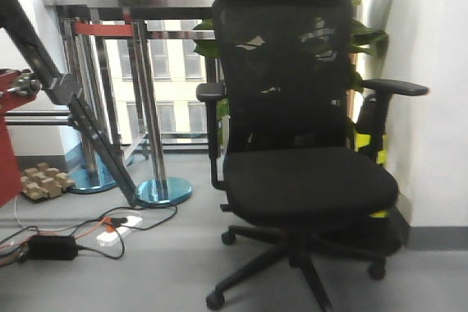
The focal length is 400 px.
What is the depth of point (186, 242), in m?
1.74
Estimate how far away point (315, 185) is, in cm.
118.3
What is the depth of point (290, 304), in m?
1.38
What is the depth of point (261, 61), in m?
1.46
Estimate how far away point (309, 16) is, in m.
1.47
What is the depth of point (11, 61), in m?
2.25
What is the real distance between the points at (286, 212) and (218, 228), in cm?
78.1
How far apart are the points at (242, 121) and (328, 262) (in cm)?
64.5
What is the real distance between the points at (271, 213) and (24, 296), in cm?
103.0
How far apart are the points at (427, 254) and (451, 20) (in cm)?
87.5
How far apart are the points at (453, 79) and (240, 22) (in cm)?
77.9
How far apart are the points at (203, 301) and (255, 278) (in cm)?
21.2
